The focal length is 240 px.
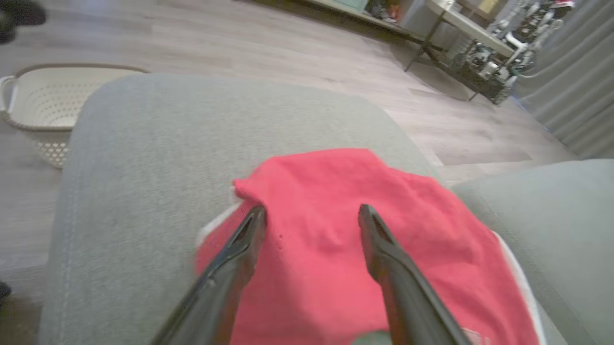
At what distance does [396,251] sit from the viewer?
0.265 feet

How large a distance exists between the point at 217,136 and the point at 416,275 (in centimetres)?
26.3

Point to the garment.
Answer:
(336, 201)

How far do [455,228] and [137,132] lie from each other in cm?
34.7

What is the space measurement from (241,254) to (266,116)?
0.918 ft

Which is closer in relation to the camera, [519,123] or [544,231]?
[544,231]

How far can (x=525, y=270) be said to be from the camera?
0.418 meters

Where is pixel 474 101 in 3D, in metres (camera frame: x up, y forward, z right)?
(0.828, 2.119, 1.522)

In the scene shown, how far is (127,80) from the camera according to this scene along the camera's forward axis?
31.3cm

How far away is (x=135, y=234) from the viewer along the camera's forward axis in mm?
196

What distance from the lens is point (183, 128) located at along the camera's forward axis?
0.270m

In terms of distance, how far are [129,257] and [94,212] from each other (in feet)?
0.195

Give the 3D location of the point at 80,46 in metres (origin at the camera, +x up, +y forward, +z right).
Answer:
(0.541, 0.828, -0.837)

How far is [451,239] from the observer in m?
0.223

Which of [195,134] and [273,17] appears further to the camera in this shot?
[273,17]

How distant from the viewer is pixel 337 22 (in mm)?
2058

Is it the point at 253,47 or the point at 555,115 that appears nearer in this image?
the point at 253,47

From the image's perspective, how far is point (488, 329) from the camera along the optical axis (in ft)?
0.696
